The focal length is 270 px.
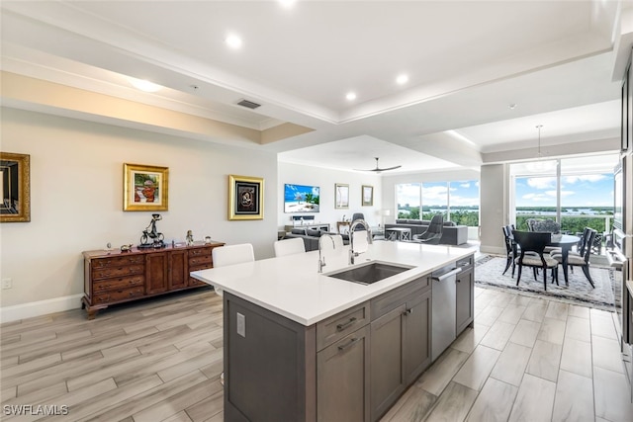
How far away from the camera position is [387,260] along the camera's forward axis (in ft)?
7.94

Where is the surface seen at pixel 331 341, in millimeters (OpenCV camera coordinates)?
(77, 656, 1360)

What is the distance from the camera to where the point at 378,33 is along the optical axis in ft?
7.16

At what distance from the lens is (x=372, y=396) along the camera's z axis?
1637 millimetres

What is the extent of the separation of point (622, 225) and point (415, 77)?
7.28 ft

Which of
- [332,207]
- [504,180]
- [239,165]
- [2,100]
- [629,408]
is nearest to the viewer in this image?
[629,408]

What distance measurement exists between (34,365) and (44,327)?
2.98ft

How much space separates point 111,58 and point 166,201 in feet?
7.70

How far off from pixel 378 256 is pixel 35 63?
4.12m

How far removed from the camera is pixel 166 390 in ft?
6.70

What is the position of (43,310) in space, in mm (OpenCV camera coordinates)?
(-3384, 1236, 3348)

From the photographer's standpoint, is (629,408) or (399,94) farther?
(399,94)

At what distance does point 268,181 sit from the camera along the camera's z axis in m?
5.58

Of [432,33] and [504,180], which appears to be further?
[504,180]

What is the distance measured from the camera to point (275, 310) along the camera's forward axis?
4.44 feet

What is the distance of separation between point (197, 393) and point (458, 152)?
251 inches

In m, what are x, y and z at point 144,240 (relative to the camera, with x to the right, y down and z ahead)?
(-2.55, 0.44, 4.02)

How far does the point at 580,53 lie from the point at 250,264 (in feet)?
10.5

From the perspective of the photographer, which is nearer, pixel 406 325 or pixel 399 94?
pixel 406 325

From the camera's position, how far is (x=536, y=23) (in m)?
2.05

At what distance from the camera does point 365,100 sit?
11.4 ft

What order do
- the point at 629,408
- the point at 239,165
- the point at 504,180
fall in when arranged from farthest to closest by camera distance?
the point at 504,180
the point at 239,165
the point at 629,408

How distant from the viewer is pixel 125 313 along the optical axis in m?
3.44
